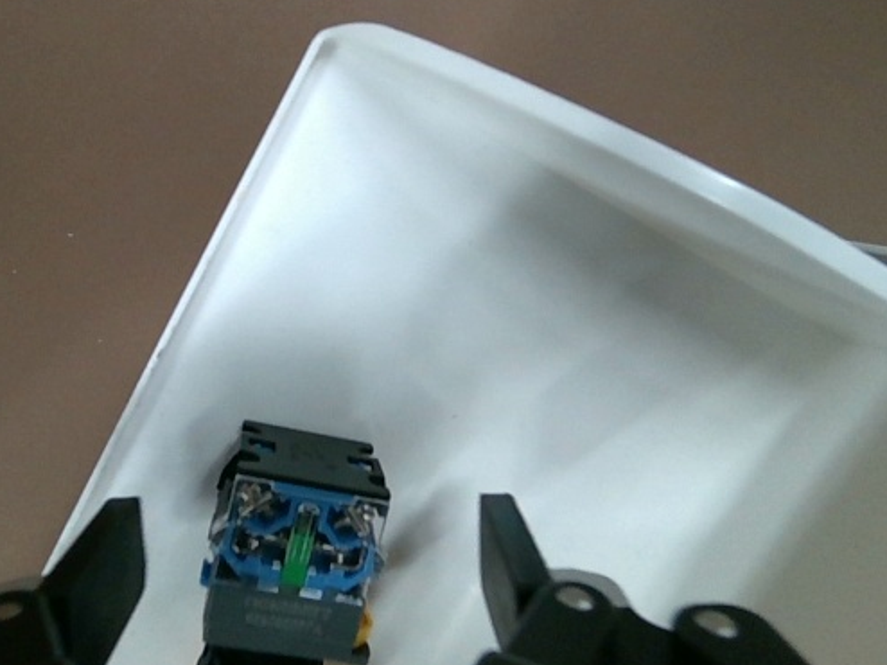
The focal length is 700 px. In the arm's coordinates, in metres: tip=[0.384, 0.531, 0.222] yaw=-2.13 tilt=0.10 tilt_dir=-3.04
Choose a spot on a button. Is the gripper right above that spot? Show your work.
Button: at (295, 540)
Where the gripper would land: (310, 516)
Error right in the picture ~ -0.004 m
Error up in the picture ~ 0.000 m
Picture right, in the arm's axes = (cos(yaw), sin(yaw)) = (cos(-2.13), sin(-2.13)) = (-0.531, -0.848)
Picture up, in the arm's axes = (-sin(yaw), cos(yaw)) = (0.848, -0.531)
Move = error right * picture right + error up * picture up = -0.004 * (-0.531, -0.848) + 0.000 * (0.848, -0.531) = (0.002, 0.003) m
Target = tip + move = (0.384, 0.531) + (0.002, 0.003) = (0.386, 0.534) m
Distance to move = sqrt(0.002**2 + 0.003**2) = 0.004 m
Lined up (within 0.02 m)? 0.004 < 0.02, so yes
